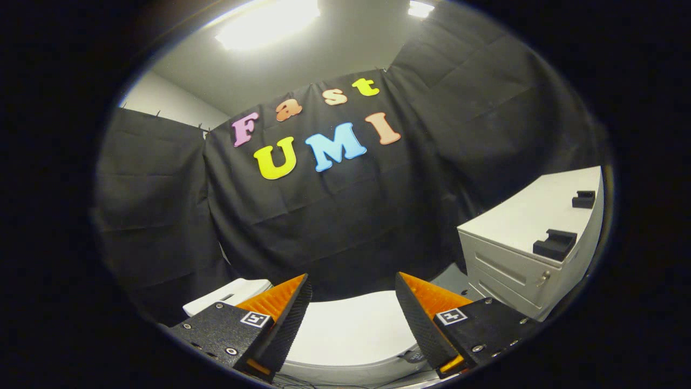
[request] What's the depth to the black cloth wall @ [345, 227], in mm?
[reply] about 1096 millimeters
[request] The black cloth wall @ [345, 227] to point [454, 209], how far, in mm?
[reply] about 726 millimeters
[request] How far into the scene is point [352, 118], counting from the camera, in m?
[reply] about 1.157 meters
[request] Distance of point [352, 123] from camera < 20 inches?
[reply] no
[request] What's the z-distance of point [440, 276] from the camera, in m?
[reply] about 1.064 meters
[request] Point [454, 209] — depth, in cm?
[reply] about 103.3 centimeters
